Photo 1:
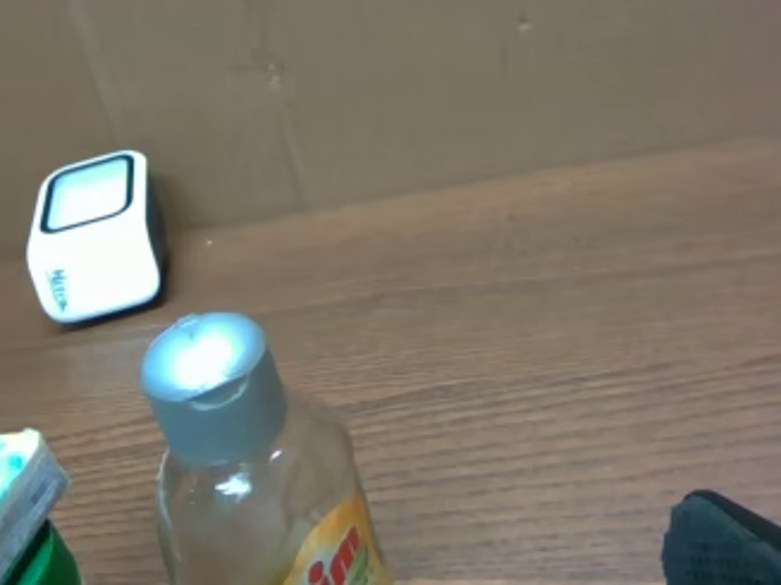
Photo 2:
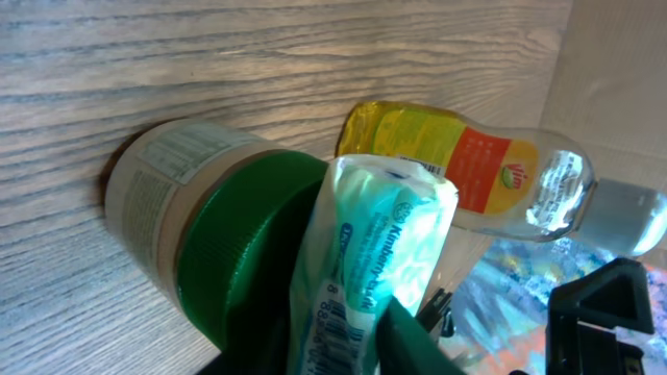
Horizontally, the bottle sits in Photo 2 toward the right.
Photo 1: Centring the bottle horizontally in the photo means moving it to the right.
